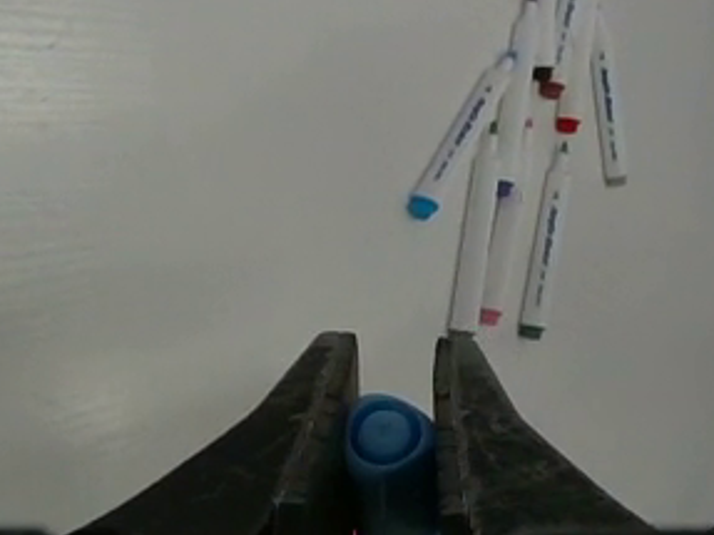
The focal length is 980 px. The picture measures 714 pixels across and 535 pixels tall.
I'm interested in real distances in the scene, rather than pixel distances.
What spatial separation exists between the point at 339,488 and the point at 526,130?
0.41 metres

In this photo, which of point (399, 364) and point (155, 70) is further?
point (399, 364)

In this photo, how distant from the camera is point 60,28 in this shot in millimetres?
316

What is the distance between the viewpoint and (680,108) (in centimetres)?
64.3

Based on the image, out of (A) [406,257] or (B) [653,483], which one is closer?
(A) [406,257]

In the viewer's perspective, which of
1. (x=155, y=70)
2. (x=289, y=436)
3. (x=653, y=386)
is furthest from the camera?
(x=653, y=386)

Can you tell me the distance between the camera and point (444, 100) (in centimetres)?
45.9

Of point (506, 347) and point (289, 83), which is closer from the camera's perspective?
point (289, 83)

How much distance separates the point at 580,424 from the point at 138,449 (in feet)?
1.00

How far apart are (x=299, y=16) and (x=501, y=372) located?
0.21 metres

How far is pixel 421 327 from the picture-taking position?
45.5 centimetres

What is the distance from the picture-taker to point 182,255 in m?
0.35

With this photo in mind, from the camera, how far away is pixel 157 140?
0.34 m

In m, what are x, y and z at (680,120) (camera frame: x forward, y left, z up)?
(0.644, -0.220, 0.100)

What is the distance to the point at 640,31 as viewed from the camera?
0.60 meters

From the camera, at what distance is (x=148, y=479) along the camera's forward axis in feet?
1.15

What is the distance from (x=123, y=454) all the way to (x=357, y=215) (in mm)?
141

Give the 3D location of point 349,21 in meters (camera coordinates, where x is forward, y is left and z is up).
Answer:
(0.410, 0.003, 0.104)

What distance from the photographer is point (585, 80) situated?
54.0 centimetres

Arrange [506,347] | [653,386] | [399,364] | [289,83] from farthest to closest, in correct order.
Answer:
[653,386] > [506,347] > [399,364] > [289,83]

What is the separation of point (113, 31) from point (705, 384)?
523 millimetres

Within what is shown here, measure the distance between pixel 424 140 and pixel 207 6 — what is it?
0.13 meters

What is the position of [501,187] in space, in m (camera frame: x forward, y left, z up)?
(0.487, -0.073, 0.040)
